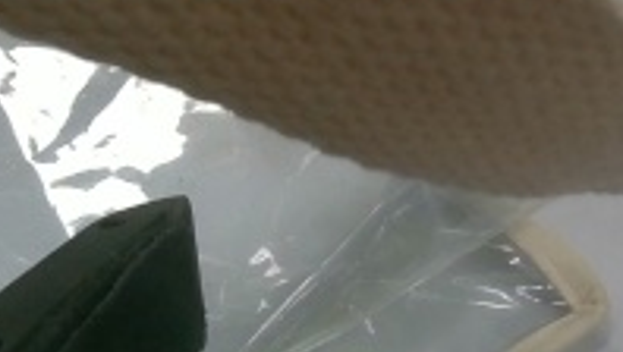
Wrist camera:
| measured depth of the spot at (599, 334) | 17.4 centimetres |
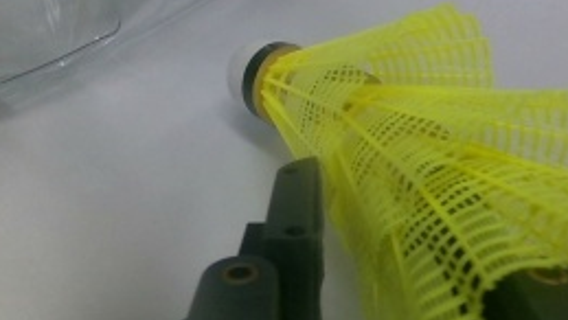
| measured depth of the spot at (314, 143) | 11.7 centimetres |
